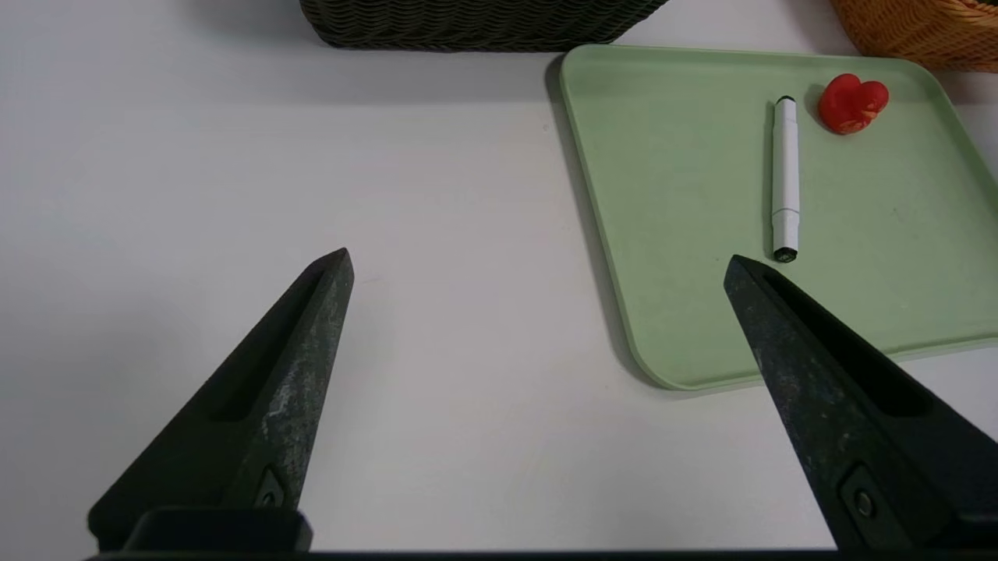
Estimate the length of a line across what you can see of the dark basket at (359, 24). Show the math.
Physical size ≈ 22.7 cm
Edge pixels: (312, 25), (632, 25)
Size in pixels = 632 − 312 = 320 px
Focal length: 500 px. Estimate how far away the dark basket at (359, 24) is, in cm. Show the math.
Depth = focal length × physical size / size in pixels = 500 × 22.7 / 320 = 35.5 cm
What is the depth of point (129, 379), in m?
0.245
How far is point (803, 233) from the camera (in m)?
0.375
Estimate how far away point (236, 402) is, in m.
0.079
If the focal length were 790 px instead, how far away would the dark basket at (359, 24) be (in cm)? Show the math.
Depth = focal length × physical size / size in pixels = 790 × 22.7 / 320 = 56.0 cm
